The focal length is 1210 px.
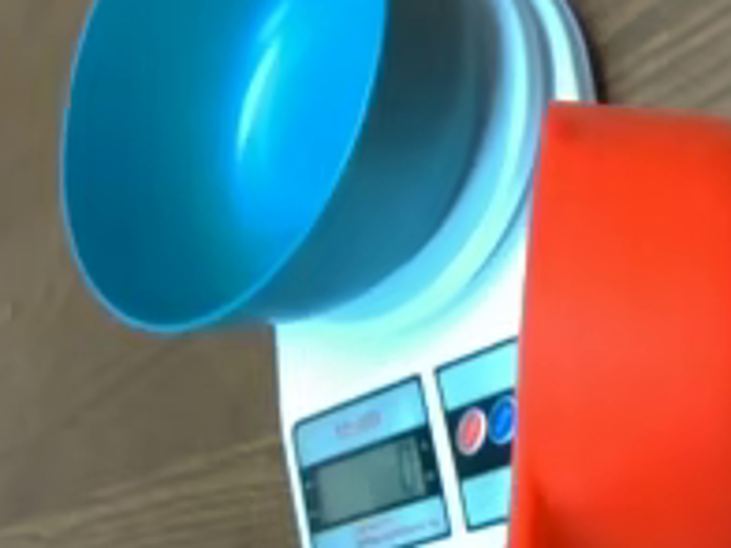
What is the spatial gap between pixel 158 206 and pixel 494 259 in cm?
13.1

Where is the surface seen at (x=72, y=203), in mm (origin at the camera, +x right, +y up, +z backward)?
(-99, 24, -436)

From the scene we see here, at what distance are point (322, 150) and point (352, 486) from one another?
12.0 cm

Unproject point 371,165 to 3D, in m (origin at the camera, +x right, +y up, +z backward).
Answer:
(0.003, 0.030, -0.339)

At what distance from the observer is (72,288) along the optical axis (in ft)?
2.080

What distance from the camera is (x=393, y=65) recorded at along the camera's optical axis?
0.333m

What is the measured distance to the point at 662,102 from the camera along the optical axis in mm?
383

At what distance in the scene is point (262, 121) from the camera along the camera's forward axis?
46.6 centimetres

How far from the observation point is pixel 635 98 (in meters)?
0.392

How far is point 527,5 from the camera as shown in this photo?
0.397 metres

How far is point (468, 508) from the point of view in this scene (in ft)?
1.278

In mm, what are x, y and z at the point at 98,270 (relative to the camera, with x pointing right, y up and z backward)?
(-86, 1, -419)

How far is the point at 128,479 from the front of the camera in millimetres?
563

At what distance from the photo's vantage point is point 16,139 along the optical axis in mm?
713
